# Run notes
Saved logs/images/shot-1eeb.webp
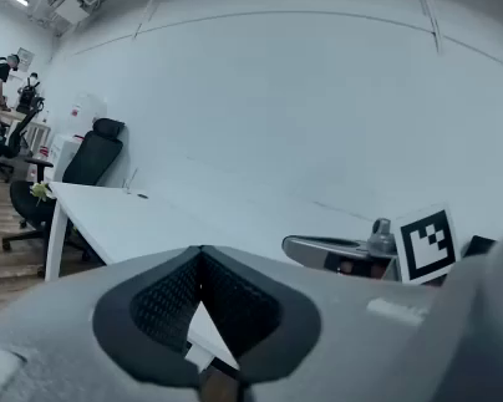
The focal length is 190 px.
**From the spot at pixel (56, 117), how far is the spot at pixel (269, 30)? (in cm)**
320.0

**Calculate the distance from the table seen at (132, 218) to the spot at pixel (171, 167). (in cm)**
50.5

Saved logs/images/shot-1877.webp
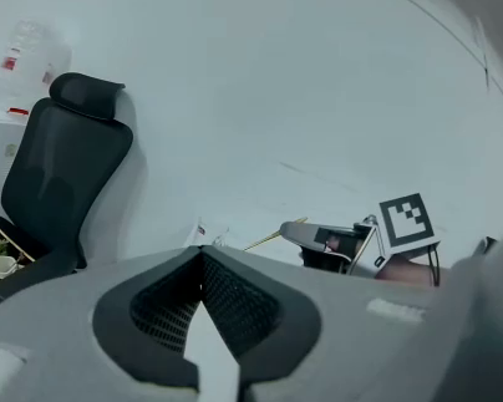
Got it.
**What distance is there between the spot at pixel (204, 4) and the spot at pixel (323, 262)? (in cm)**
94.8

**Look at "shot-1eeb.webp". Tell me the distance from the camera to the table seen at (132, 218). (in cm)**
65.9

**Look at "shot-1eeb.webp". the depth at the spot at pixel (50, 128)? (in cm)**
172.0

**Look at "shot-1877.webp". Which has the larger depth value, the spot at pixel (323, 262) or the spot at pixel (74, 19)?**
spot at pixel (74, 19)

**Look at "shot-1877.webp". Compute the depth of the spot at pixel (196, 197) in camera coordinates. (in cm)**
67.3

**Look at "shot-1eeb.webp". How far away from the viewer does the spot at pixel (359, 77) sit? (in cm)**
79.5

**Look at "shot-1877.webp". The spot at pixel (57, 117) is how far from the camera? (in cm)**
43.3

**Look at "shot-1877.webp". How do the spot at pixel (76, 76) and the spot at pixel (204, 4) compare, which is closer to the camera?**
spot at pixel (76, 76)

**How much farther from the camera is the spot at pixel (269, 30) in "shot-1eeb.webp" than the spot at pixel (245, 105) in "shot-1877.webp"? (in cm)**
27.7

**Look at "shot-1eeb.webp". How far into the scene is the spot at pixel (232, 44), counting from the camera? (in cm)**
95.5

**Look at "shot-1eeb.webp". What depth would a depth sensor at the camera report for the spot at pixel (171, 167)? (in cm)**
107.5

